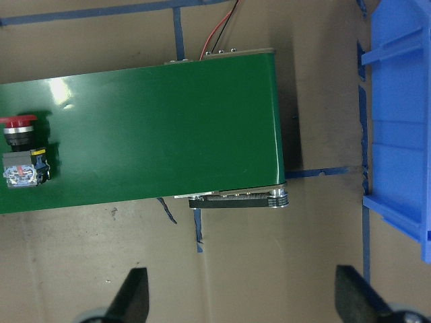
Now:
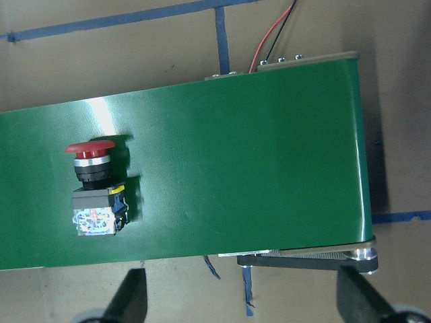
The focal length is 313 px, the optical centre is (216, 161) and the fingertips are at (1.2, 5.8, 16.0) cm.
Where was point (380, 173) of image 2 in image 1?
[296, 140]
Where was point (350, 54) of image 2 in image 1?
[269, 50]
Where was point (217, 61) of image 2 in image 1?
[174, 50]
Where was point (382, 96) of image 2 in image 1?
[298, 82]
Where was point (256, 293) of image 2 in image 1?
[205, 234]
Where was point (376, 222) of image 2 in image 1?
[292, 177]
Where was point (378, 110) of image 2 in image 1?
[295, 92]
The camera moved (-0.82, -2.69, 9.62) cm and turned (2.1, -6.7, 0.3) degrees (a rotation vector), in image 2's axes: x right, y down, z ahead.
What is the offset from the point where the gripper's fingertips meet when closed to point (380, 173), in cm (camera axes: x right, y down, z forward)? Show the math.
Same point in image 1: (296, 140)
Lens distortion: small
With the camera's turn undone = (296, 140) rotated by (-2.1, 6.7, -0.3) degrees = (336, 150)
Shift in x = 336 - 380 = -44 px
Pixels from centre = 336 - 216 = 120 px
Depth = (focal length * move right - pixels from centre * move ahead) / shift = (313 * (-0.82) - 120 * 9.62) / (-44) = (-256.66 - 1154.4) / (-44) = -1411.06 / (-44) = 32.1 cm
Right of the camera = (x - centre x) * depth / focal length = (380 - 216) * 32.1 / 313 = 16.8 cm
Down from the camera = (y - centre y) * depth / focal length = (173 - 161) * 32.1 / 313 = 1.2 cm
From the fingertips = (right, down, depth) - fingertips = (16.8, 1.2, 32.1) - (1.2, 5.8, 16.0) = (15.6, -4.6, 16.1) cm
Between the fingers? no
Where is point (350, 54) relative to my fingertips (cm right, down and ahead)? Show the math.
Same point in image 1: (269, 50)
Lens distortion: small
With the camera's turn undone = (269, 50) rotated by (-2.1, 6.7, -0.3) degrees = (306, 60)
Shift in x = 306 - 350 = -44 px
Pixels from centre = 306 - 216 = 90 px
Depth = (focal length * move right - pixels from centre * move ahead) / shift = (313 * (-0.82) - 90 * 9.62) / (-44) = (-256.66 - 865.8) / (-44) = -1122.46 / (-44) = 25.5 cm
Right of the camera = (x - centre x) * depth / focal length = (350 - 216) * 25.5 / 313 = 10.9 cm
Down from the camera = (y - centre y) * depth / focal length = (54 - 161) * 25.5 / 313 = -8.7 cm
From the fingertips = (right, down, depth) - fingertips = (10.9, -8.7, 25.5) - (1.2, 5.8, 16.0) = (9.7, -14.5, 9.5) cm
Between the fingers? no
